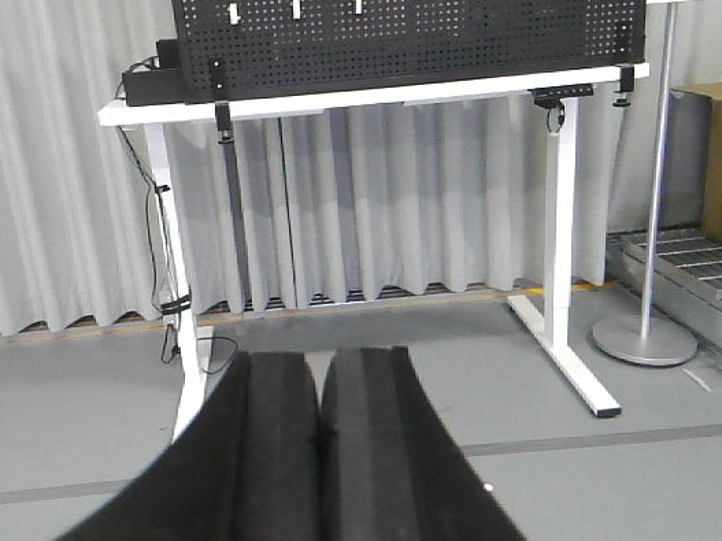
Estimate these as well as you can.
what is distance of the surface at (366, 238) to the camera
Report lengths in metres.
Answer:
2.25
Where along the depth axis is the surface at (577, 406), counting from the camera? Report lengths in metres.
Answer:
1.78
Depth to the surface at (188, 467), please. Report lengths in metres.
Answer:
0.08
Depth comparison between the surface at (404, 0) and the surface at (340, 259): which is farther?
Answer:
surface at (340, 259)
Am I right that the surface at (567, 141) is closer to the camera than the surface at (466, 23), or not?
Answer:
No
